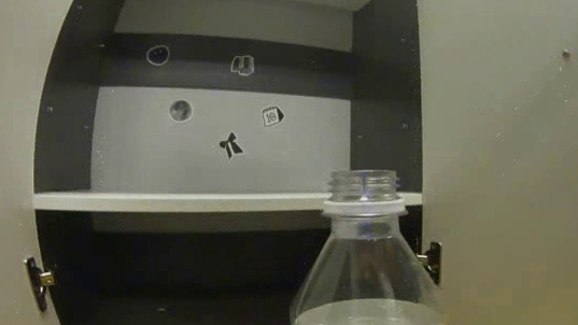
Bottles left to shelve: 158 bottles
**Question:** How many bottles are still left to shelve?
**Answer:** 158 bottles

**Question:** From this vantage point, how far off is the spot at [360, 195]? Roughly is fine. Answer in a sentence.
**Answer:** Relative to the camera, the spot at [360, 195] sits at a depth of 12cm.

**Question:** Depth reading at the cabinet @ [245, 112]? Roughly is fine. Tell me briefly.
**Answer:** The picture puts the cabinet @ [245, 112] at a depth of 61cm.

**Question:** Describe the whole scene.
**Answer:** A cabinet stands open, with a pale shelf across a dark interior and hinges visible on both sides. Five small stickers or pictures, including a bow shape and a round one, appear on the back above the shelf. A clear plastic bottle without a cap is in the foreground toward the right.

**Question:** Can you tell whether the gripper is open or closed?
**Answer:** No, the gripper isn't visible.

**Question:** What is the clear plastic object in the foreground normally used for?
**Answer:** Holding drinks or other liquids.

